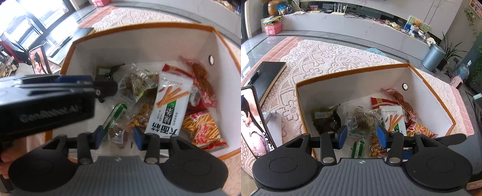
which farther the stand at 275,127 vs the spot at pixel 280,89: spot at pixel 280,89
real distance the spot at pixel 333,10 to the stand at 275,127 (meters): 1.769
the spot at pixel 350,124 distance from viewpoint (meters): 0.224
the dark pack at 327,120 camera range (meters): 0.225
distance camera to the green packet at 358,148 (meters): 0.202
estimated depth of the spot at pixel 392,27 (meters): 1.315
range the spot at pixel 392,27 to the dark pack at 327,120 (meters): 1.619
